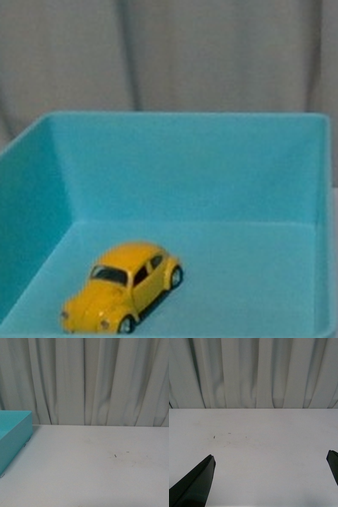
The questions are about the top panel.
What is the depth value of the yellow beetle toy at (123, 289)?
about 460 millimetres
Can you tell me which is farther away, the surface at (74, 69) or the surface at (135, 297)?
the surface at (74, 69)
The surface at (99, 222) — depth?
about 651 millimetres
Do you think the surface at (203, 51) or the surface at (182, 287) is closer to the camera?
the surface at (182, 287)
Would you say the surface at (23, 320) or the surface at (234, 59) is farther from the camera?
the surface at (234, 59)
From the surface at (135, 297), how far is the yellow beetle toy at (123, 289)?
about 11 millimetres
